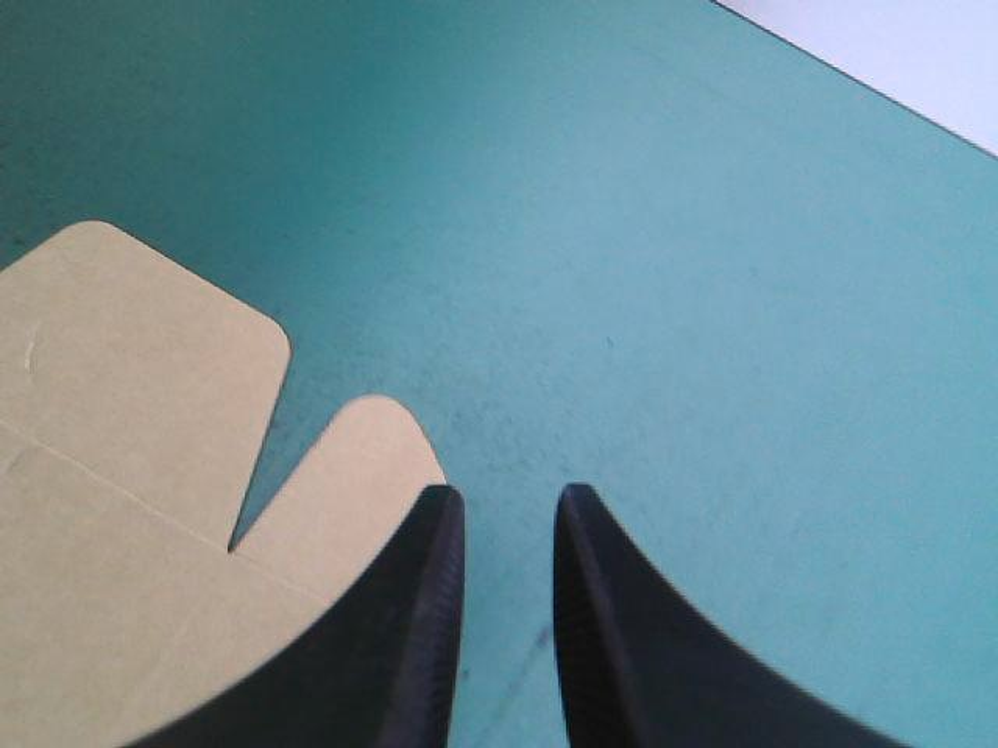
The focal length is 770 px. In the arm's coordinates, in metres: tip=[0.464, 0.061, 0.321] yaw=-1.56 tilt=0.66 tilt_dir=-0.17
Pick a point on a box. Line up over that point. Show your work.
Box: pixel (127, 515)
Going straight down, the gripper lands at: (419, 551)
Offset right in the picture ≈ -0.127 m
Offset up in the picture ≈ 0.013 m
Picture right, in the arm's axes = (cos(yaw), sin(yaw)) = (cos(-1.56), sin(-1.56)) = (0.011, -1.000)
Picture up, in the arm's axes = (-sin(yaw), cos(yaw)) = (1.000, 0.011)
Move = offset right × picture right + offset up × picture up = -0.127 × (0.011, -1.000) + 0.013 × (1.000, 0.011) = (0.012, 0.127) m
New position = tip + move = (0.464, 0.061) + (0.012, 0.127) = (0.476, 0.188) m
Length of the move = √(0.012² + 0.127²) = 0.128 m
Lined up to begin with (within 0.02 m)? 0.128 ≥ 0.02, so no
